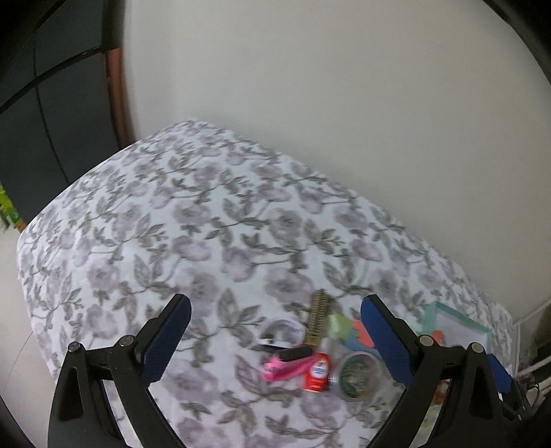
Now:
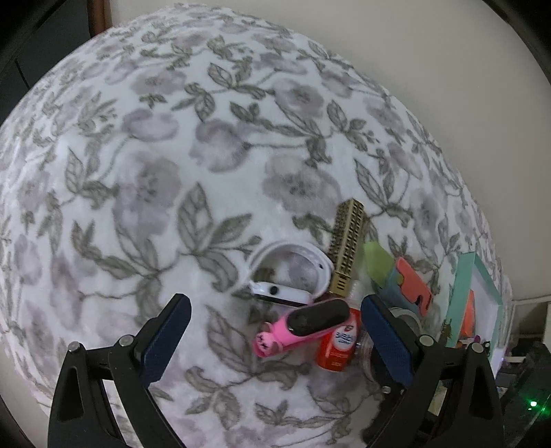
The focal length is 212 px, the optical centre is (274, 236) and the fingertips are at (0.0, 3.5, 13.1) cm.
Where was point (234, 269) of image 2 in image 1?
[250, 335]
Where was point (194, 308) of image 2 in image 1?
[228, 356]
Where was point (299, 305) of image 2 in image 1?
[286, 348]
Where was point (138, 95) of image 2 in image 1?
[179, 224]
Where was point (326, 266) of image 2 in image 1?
[303, 330]
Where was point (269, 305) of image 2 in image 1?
[271, 354]
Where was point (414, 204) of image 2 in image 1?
[372, 281]
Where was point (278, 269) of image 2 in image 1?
[275, 334]
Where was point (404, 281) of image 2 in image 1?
[362, 334]
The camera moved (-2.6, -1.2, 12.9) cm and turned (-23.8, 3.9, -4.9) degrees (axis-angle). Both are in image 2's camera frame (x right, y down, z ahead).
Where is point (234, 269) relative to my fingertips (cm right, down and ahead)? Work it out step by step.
Same point in image 1: (250, 335)
Lens distortion: too large to triangulate
Estimated depth ≈ 15.2 cm
Right of the camera = (x − centre x) × depth / focal length = (234 − 274) × 15.2 / 212 = -2.9 cm
Down from the camera = (y − centre y) × depth / focal length = (269 − 236) × 15.2 / 212 = 2.4 cm
Offset = (right, down, depth) − fingertips = (-2.9, 2.4, 15.2) − (0.0, 3.5, 13.1) = (-2.9, -1.1, 2.1) cm
Between the fingers? no
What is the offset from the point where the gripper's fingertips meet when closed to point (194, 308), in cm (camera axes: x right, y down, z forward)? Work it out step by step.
Same point in image 1: (228, 356)
Lens distortion: too large to triangulate
Estimated depth ≈ 13.8 cm
Right of the camera ≈ -5.8 cm
Down from the camera ≈ 5.1 cm
Offset = (right, down, depth) − fingertips = (-5.8, 5.1, 13.8) − (0.0, 3.5, 13.1) = (-5.8, 1.6, 0.7) cm
Between the fingers? no
